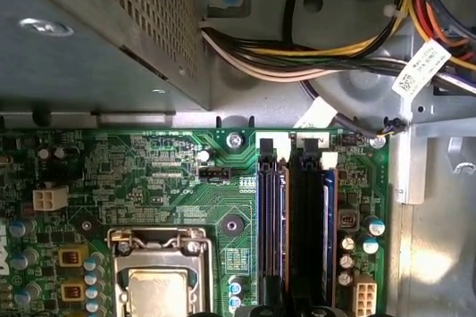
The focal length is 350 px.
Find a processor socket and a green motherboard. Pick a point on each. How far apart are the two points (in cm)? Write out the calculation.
Processor socket: at (161, 263), depth ~ 18.0 cm
Green motherboard: at (111, 234), depth ~ 17.7 cm
Offset in the image plane ~ 2.9 cm
Depth offset = 18.0 - 17.7 = 0.3 cm
Straight-line distance = sqrt(offset in the image plane**2 + depth offset**2) = sqrt(2.9**2 + 0.3**2) = 2.9 cm
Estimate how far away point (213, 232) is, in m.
0.182
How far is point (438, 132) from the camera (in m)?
0.158
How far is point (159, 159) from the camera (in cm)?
17.8
